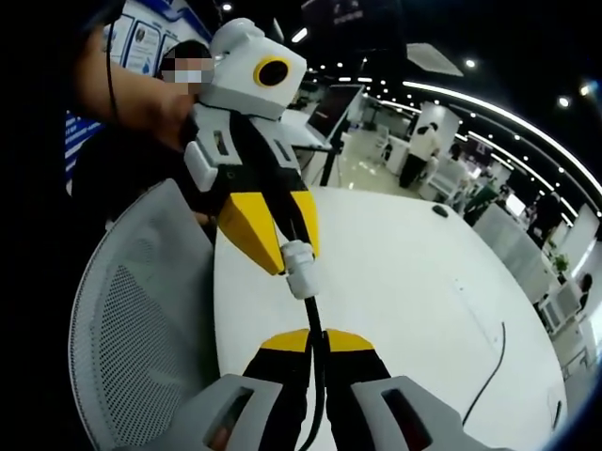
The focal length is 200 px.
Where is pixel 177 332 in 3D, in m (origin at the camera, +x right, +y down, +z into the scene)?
(-0.173, 0.128, 0.195)

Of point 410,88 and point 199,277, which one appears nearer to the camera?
point 199,277

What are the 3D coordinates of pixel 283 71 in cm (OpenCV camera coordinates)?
(-1.9, -11.9, 10.9)

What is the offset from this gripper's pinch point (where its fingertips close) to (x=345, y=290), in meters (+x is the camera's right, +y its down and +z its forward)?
(0.063, 0.045, 0.236)

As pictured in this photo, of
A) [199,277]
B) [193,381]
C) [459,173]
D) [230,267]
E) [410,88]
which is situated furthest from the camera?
[410,88]

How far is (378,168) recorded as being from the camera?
4.028m

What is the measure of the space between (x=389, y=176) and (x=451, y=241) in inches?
141.21

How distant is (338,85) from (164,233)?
789 mm

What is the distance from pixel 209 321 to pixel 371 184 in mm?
3262

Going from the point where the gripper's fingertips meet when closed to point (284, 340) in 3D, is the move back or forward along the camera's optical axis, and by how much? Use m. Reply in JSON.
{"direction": "back", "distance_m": 0.039}

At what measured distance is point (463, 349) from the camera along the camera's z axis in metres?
0.283

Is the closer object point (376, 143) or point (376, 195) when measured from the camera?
point (376, 195)

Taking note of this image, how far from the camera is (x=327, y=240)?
0.467 metres

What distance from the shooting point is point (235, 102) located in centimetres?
11.8

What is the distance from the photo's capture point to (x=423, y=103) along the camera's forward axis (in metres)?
4.331

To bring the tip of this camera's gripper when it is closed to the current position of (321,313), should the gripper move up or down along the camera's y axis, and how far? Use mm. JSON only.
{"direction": "down", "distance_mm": 70}

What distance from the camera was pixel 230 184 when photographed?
9.9cm

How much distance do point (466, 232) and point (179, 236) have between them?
111.3cm

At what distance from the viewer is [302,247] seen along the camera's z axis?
0.110 meters

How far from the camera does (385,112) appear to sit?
4.835 meters

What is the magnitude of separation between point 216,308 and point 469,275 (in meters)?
0.720

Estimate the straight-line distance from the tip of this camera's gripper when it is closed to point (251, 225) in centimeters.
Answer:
7.9

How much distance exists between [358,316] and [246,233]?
290mm

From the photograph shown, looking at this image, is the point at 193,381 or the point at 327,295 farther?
the point at 327,295

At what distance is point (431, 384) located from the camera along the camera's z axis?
0.730 feet

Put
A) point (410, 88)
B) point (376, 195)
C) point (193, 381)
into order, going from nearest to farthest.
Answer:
1. point (193, 381)
2. point (376, 195)
3. point (410, 88)

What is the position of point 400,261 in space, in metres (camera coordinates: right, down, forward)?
(0.230, 0.070, 0.469)
